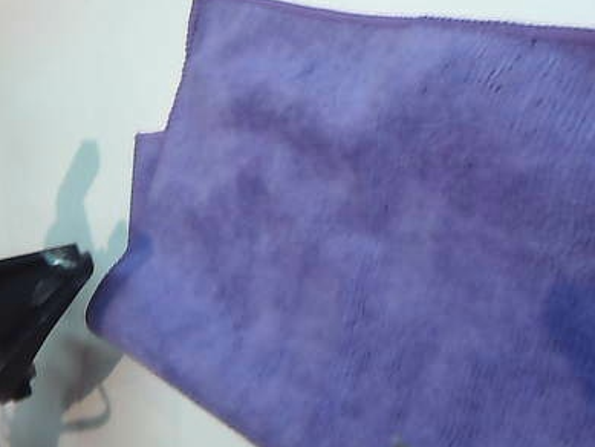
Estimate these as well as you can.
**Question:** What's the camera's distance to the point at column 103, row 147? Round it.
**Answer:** about 40 cm

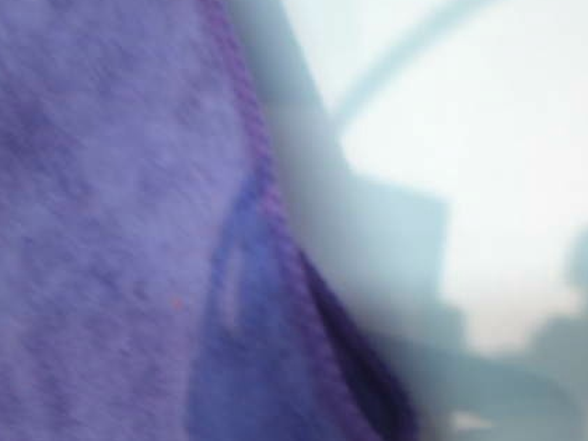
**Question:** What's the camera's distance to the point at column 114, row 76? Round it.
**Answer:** about 13 cm

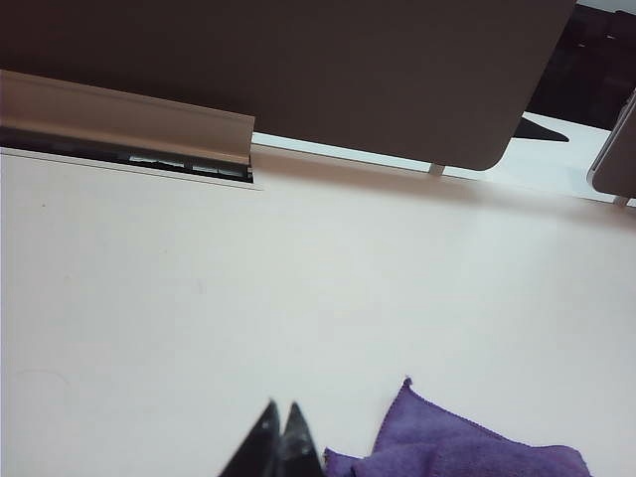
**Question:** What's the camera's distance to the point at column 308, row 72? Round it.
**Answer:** about 61 cm

